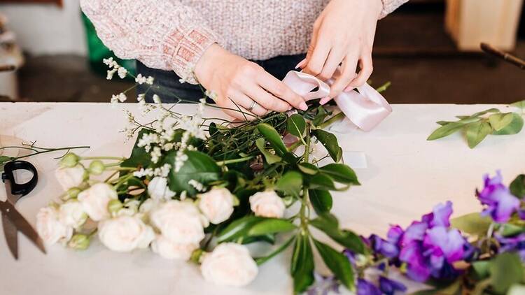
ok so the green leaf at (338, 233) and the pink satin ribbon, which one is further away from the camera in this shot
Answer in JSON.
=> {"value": "pink satin ribbon"}
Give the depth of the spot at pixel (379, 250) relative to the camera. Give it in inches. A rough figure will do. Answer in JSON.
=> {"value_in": 40}
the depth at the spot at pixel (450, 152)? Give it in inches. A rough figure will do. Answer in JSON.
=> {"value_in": 49}
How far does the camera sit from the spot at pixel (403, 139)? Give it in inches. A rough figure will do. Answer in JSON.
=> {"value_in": 51}
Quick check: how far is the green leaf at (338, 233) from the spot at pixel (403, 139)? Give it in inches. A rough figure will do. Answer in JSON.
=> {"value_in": 13}
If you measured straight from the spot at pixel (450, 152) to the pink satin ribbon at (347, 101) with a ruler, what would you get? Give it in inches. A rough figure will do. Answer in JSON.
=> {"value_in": 7}
